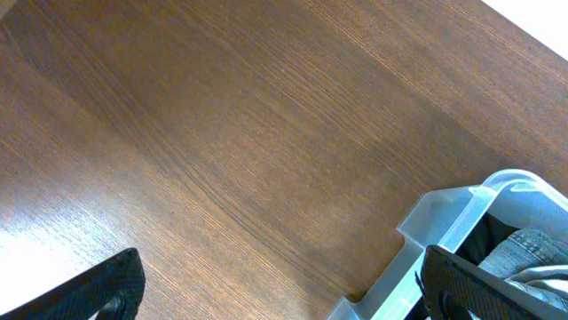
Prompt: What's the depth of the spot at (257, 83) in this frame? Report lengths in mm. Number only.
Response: 366

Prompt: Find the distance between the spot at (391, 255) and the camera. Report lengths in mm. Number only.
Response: 349

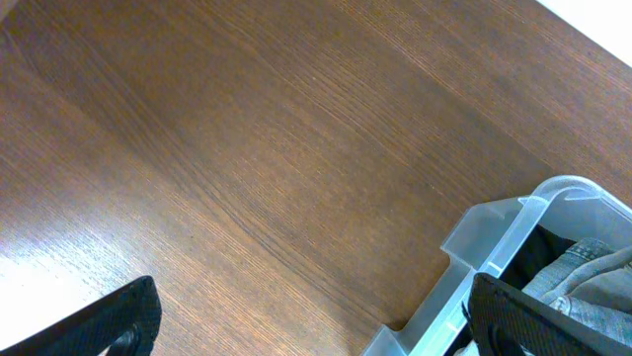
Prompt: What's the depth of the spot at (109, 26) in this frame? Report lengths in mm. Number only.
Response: 372

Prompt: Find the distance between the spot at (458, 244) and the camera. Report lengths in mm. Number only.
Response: 333

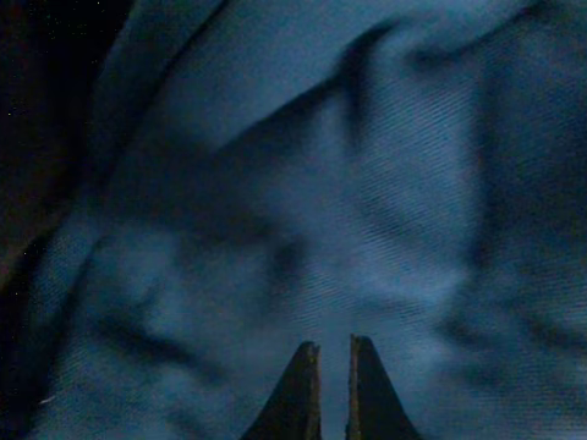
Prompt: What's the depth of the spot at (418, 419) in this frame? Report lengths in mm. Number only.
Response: 119

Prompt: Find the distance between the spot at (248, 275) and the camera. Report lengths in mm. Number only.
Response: 125

